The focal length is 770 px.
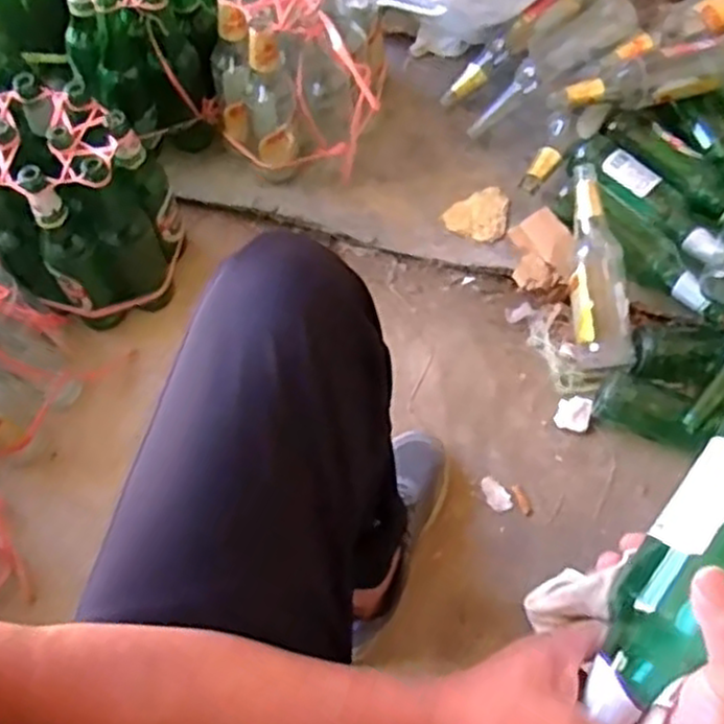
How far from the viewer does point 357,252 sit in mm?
1077

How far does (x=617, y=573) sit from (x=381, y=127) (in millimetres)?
831

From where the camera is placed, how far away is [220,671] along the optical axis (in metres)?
0.411

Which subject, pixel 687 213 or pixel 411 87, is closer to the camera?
pixel 687 213

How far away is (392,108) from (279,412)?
2.731 ft

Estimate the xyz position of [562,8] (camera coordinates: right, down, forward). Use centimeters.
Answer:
(27.7, -49.1, 111.7)

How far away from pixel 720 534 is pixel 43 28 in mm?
1051

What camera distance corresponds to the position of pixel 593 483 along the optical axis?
95.2 cm

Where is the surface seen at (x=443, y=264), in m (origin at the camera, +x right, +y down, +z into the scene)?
(0.111, -0.132, 1.075)

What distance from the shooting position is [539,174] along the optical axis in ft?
3.484

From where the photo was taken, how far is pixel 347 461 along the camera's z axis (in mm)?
482

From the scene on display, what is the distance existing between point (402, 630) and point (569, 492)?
264 mm

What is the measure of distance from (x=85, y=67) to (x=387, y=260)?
47.7 centimetres

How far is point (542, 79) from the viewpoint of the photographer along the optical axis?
1.093 meters

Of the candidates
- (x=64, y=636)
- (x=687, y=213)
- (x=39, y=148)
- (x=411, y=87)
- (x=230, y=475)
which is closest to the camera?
(x=64, y=636)

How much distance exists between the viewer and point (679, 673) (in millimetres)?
446

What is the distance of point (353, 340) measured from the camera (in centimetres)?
47.9

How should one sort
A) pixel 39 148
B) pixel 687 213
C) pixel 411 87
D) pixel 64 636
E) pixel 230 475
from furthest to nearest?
pixel 411 87 → pixel 687 213 → pixel 39 148 → pixel 230 475 → pixel 64 636

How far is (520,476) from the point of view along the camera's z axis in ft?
3.114

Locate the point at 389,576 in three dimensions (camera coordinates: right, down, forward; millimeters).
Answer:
(28, 224, 800)

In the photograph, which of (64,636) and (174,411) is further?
(174,411)

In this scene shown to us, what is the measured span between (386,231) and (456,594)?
0.475 m
